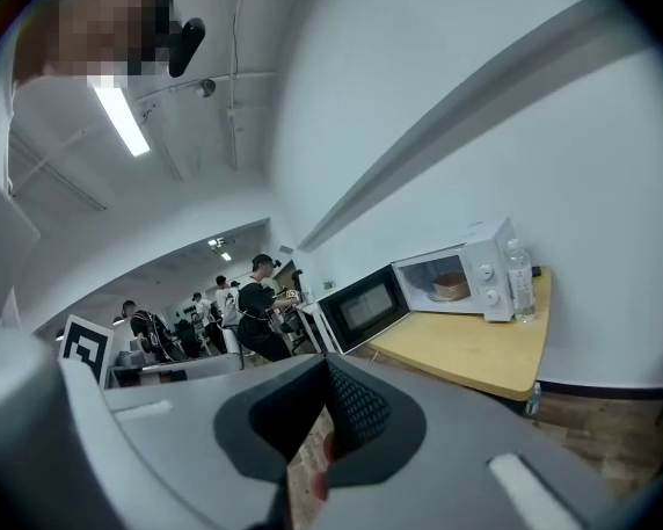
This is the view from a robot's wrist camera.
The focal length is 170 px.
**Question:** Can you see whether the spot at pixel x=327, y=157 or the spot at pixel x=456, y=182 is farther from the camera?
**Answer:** The spot at pixel x=327, y=157

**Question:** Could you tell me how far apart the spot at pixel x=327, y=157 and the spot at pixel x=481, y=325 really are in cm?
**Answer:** 131.1 centimeters

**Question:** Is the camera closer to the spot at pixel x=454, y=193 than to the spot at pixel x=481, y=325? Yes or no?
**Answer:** No

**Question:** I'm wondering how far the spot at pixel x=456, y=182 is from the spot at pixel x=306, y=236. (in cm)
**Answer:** 171.7 centimeters

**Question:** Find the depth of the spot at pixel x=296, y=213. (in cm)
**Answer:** 216.9 centimeters

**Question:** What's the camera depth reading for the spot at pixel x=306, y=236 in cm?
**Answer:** 214.8 centimeters

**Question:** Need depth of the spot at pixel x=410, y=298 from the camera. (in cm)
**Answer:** 72.3 centimeters

